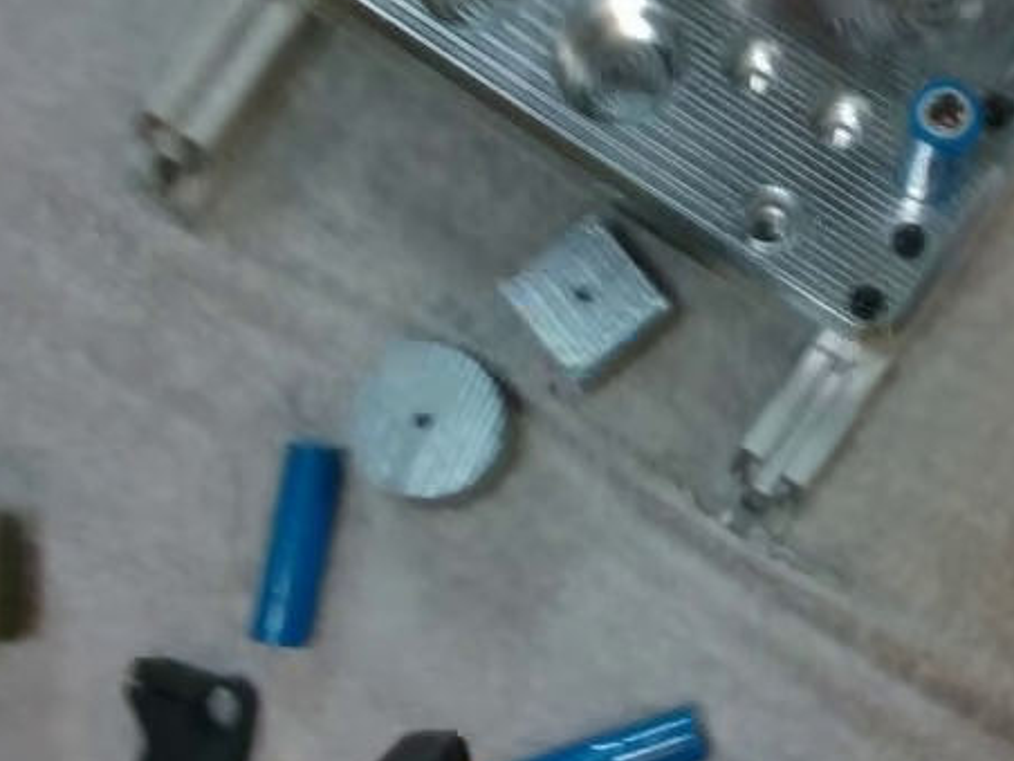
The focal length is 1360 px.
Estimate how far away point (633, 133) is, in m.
0.404
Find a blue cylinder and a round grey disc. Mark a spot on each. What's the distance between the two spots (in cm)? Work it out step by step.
Blue cylinder: pixel (306, 508), depth ≈ 43.9 cm
Round grey disc: pixel (431, 414), depth ≈ 42.7 cm
Difference in the image plane ≈ 5.2 cm
Depth difference = 43.9 − 42.7 = 1.2 cm
Straight-line distance = √(difference in the image plane² + depth difference²) = √(5.2² + 1.2²) = 5.3 cm
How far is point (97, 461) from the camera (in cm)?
46.2
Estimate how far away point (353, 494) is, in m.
0.454
